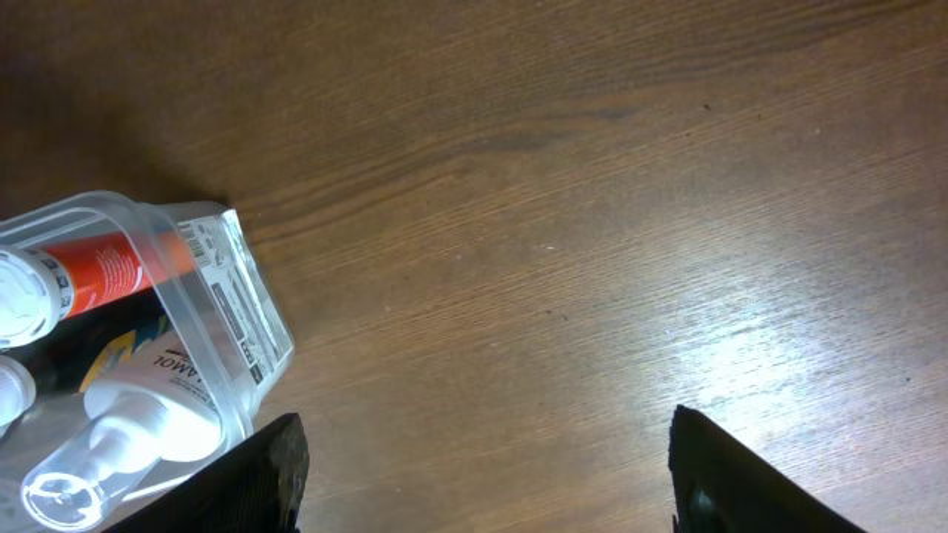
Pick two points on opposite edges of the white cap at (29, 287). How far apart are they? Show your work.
Physical size ≈ 3.0 cm
Edges: (29, 255), (29, 342)
Apparent size = 342 − 255 = 87 px
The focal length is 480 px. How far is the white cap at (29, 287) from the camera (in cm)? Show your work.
Distance = focal length × physical size / apparent size = 480 × 3.0 / 87 = 16.6 cm
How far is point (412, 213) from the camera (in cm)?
29.0
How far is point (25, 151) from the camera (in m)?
0.28
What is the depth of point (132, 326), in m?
0.28
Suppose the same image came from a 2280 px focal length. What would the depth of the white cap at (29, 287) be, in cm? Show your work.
Distance = focal length × physical size / apparent size = 2280 × 3.0 / 87 = 78.6 cm
